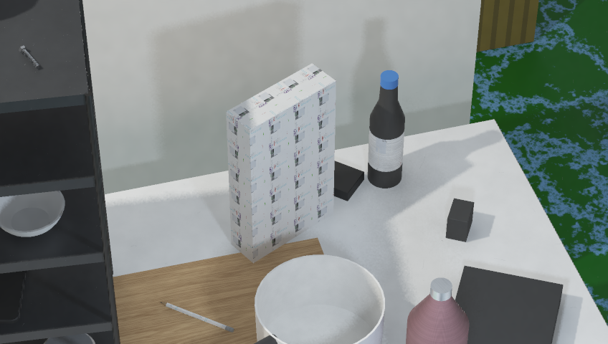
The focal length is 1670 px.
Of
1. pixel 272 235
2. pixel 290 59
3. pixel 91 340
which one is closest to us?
pixel 91 340

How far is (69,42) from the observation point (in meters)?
2.22

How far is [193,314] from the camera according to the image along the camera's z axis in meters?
2.68

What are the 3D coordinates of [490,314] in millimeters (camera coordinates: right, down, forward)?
(294, 226, 2635)

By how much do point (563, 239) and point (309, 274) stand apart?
4.301 feet

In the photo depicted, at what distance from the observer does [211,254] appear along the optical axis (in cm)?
278.4

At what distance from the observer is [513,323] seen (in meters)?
2.62

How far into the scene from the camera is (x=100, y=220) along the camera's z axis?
2.30m

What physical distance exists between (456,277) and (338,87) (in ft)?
1.61

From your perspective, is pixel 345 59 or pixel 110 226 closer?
pixel 110 226

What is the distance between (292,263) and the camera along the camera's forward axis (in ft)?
8.60

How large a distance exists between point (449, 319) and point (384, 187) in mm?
598

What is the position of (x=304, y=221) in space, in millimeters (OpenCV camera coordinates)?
(1, 84, 2806)

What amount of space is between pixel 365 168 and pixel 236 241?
29.7 centimetres

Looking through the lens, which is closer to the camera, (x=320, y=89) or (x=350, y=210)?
(x=320, y=89)

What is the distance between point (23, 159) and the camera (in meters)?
2.28

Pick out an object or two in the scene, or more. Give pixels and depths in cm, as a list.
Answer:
- block (459, 220): 277.5 cm
- bolt (27, 54): 219.3 cm

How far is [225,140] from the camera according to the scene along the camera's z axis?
3069 mm
